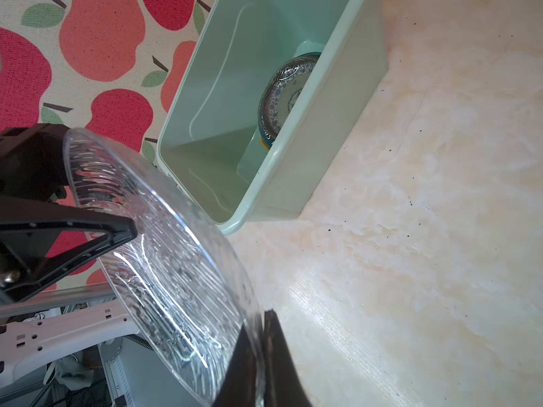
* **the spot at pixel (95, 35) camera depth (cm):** 42.0
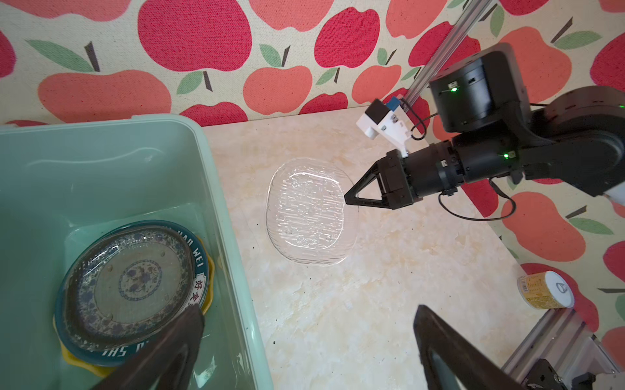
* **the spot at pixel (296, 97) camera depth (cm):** 60.6
